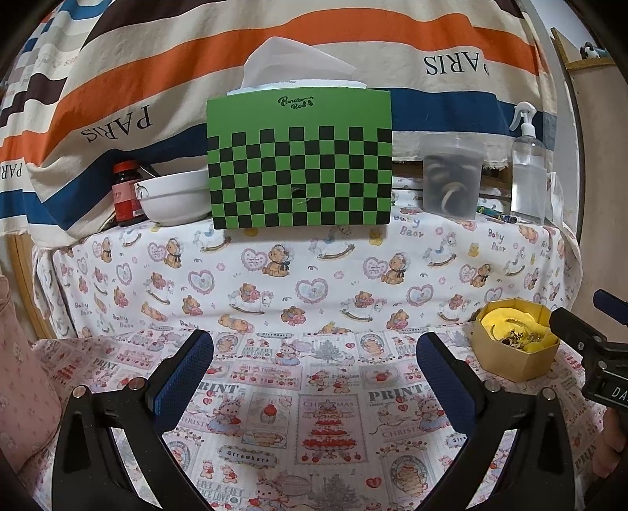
Question: How much farther off is the red-capped jar near <126, 192> than the white bowl near <172, 201>? I need it in cm. Format: JSON
Answer: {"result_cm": 4.4}

Question: How much farther off is point <473, 285> than point <211, 409>? I need it in cm. Format: JSON
Answer: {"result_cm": 10.0}

Question: How much farther off is point <496, 295> than point <296, 120>? I need it in cm. Format: JSON
Answer: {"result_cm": 9.0}

